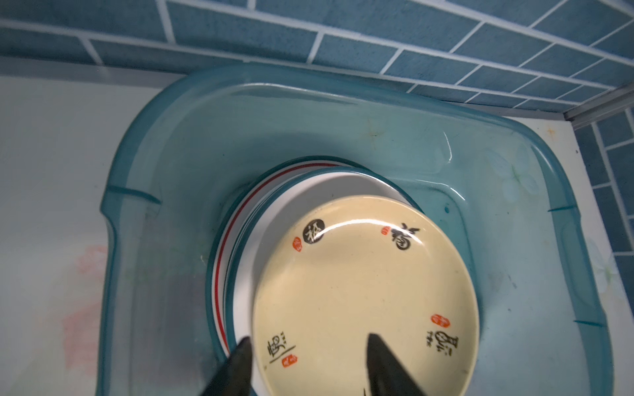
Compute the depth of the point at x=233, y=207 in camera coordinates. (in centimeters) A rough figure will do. Approx. 17 cm.
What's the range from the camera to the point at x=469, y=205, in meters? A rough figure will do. Approx. 0.28 m.
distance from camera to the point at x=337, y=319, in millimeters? Approx. 150 mm.
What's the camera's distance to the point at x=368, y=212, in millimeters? Approx. 165 mm.
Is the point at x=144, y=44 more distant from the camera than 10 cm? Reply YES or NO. YES.
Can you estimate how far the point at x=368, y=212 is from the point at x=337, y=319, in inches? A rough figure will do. Approx. 3 in.
